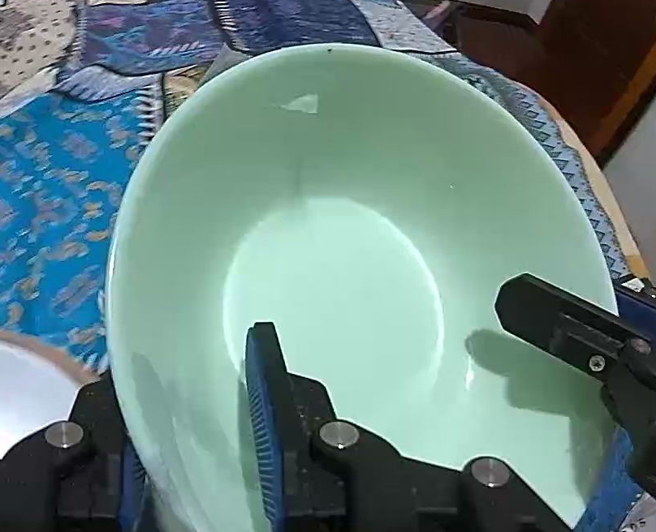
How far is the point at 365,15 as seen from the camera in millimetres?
619

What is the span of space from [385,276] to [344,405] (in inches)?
1.64

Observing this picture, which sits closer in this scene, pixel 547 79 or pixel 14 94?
pixel 14 94

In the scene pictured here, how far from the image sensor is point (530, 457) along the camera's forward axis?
134 millimetres

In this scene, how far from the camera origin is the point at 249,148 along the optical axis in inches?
4.96

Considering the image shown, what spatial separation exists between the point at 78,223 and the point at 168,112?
12.3cm

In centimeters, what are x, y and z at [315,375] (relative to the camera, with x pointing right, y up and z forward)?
(-0.3, -3.1, 13.9)

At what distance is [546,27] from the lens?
2029 millimetres

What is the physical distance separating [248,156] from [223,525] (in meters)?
0.090

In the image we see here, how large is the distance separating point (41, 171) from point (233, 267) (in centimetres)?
27.5

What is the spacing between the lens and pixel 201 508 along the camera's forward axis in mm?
87

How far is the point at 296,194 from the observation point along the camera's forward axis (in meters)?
0.145

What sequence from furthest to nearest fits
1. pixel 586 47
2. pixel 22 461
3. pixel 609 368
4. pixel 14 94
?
1. pixel 586 47
2. pixel 14 94
3. pixel 609 368
4. pixel 22 461

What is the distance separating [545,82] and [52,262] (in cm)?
219.5

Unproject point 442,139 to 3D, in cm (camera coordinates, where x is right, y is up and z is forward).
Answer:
(3.6, 3.7, 14.7)

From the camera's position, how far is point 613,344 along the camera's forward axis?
11.9 cm

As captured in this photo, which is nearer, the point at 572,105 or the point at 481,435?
the point at 481,435

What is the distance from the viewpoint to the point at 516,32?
7.058ft

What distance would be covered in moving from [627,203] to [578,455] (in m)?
1.476

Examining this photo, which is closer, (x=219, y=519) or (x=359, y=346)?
(x=219, y=519)

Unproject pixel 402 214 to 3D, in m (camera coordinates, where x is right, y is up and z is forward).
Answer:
(0.024, 0.016, 0.159)

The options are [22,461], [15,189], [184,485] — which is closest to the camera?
[22,461]

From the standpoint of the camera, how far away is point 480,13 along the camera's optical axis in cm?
204.1
